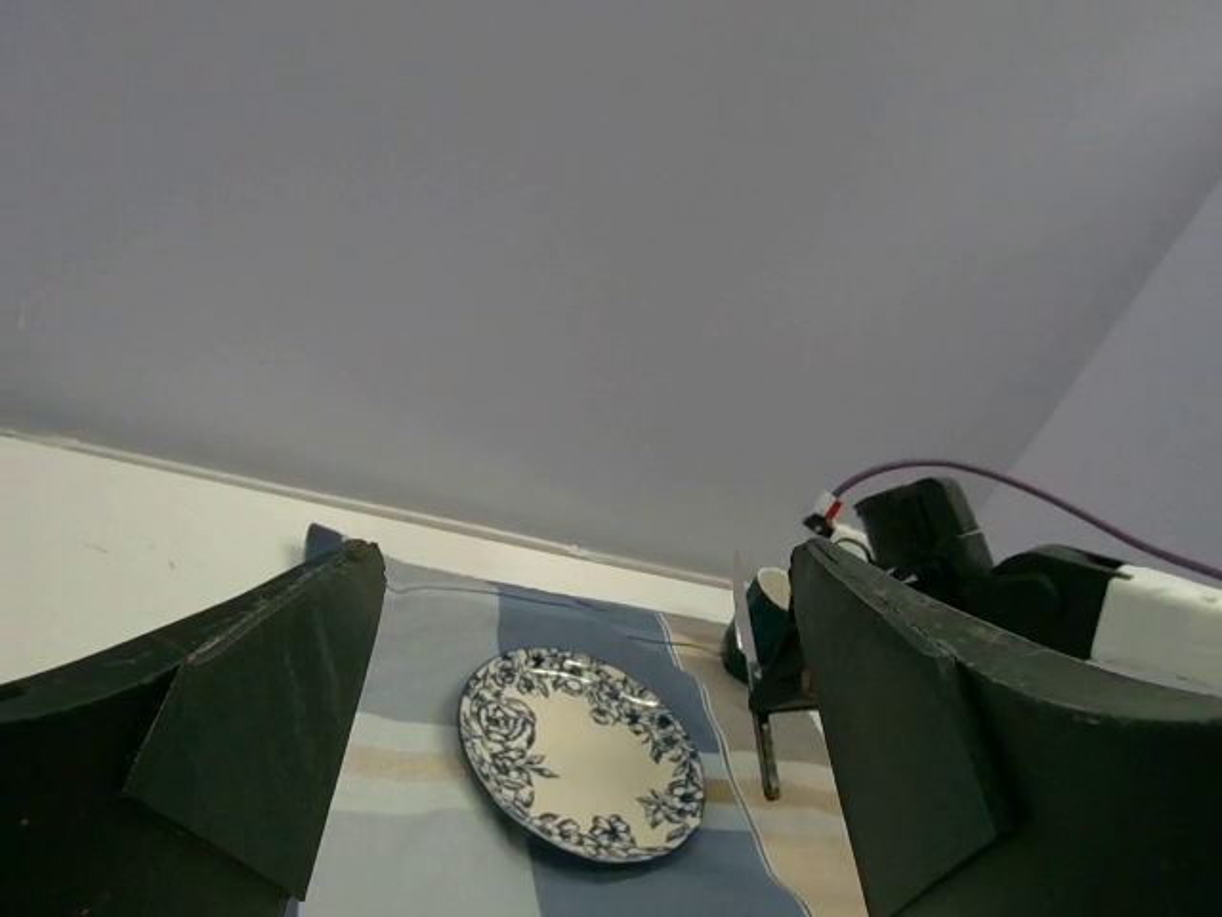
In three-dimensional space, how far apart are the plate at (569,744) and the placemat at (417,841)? 6.3 inches
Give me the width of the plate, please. 8.4 inches
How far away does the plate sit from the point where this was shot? 24.3 inches
